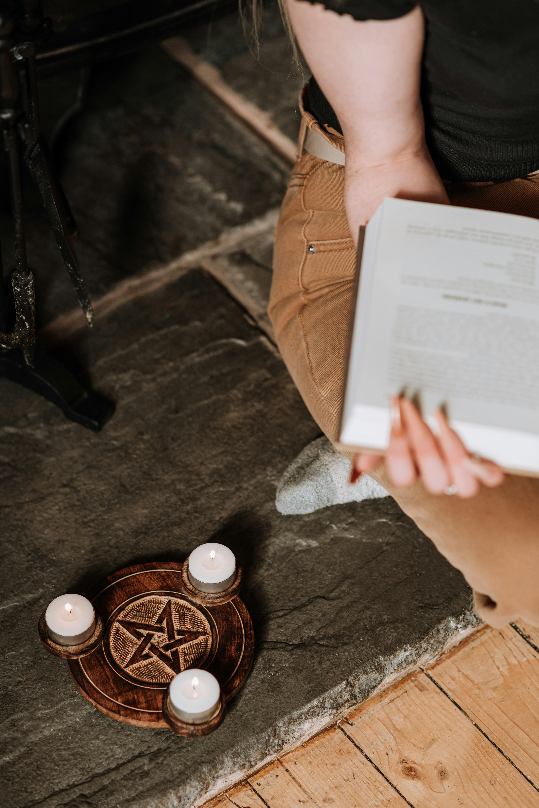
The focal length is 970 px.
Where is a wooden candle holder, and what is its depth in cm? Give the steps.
Position in the image: (160, 647)
Edges: (69, 665), (251, 628)
Apparent span = √((251 − 69)² + (665 − 628)²) = 186 px
True span ≈ 14.0 cm
Depth = focal length × true span ÷ apparent span = 970 × 14.0 ÷ 186 = 73.0 cm
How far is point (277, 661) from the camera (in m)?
0.76
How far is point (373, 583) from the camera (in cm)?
80.1
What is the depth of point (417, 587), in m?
0.80
